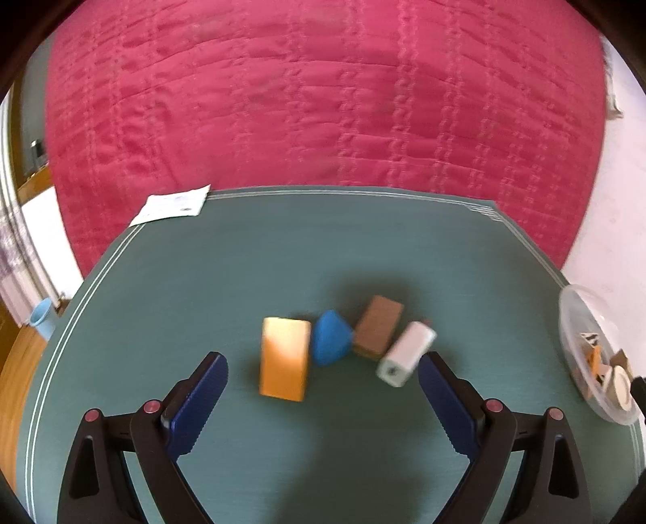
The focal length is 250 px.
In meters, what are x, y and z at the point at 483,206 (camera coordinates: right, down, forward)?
(0.354, -0.173, 0.457)

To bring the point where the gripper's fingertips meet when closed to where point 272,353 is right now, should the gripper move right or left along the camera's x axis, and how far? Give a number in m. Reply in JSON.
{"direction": "left", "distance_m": 0.035}

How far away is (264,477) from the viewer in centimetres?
12.0

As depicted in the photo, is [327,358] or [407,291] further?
[407,291]

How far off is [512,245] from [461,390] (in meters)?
0.406

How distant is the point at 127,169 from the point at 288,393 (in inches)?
22.45

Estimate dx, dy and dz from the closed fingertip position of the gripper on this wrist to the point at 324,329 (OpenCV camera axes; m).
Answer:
(0.000, 0.001, 0.059)

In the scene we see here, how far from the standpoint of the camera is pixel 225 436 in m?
0.138

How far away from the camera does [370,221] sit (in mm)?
359

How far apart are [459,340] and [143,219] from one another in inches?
19.96

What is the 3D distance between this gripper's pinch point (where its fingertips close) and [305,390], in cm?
6.0

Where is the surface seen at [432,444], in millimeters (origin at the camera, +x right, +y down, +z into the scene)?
(75, 113, 136)

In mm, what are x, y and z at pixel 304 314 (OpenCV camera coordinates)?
(-19, 28, 225)

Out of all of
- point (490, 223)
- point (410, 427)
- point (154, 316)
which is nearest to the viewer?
point (410, 427)

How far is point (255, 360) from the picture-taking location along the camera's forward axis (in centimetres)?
18.6

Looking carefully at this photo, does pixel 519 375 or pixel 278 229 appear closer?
pixel 519 375

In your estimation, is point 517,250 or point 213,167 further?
point 213,167

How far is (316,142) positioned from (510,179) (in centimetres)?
46.8

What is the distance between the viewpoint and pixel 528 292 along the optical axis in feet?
0.843

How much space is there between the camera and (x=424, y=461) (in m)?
0.128

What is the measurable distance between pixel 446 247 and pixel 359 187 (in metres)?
0.221

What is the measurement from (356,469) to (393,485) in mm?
28

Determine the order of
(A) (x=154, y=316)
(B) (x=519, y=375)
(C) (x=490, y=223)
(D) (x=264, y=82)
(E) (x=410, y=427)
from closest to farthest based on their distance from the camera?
(E) (x=410, y=427) < (B) (x=519, y=375) < (A) (x=154, y=316) < (D) (x=264, y=82) < (C) (x=490, y=223)

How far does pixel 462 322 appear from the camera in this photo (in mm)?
221

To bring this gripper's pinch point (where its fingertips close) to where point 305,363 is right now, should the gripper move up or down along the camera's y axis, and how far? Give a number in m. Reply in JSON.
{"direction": "down", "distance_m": 0.020}

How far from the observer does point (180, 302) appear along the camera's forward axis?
0.226m

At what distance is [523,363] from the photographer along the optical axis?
0.180 m
